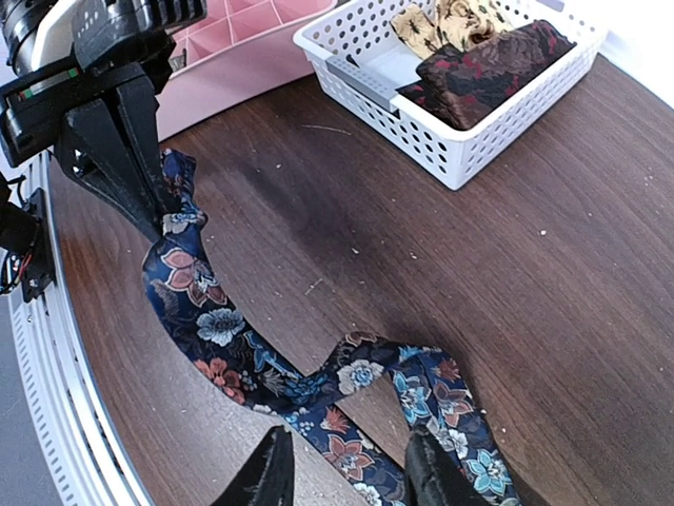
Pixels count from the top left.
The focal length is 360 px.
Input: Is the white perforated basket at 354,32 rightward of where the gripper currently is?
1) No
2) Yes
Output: 2) Yes
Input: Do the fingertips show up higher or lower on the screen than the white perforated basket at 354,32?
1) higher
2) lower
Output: 2) lower
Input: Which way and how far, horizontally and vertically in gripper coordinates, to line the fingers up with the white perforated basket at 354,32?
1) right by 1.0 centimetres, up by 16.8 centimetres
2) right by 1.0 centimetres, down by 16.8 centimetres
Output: 1) right by 1.0 centimetres, up by 16.8 centimetres
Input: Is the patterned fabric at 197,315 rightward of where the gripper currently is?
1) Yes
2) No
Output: 2) No
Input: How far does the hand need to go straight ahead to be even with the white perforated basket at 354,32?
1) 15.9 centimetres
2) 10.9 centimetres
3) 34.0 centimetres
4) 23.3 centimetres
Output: 3) 34.0 centimetres
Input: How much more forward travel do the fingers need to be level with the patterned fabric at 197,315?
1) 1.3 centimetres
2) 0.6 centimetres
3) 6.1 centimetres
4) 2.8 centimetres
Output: 3) 6.1 centimetres
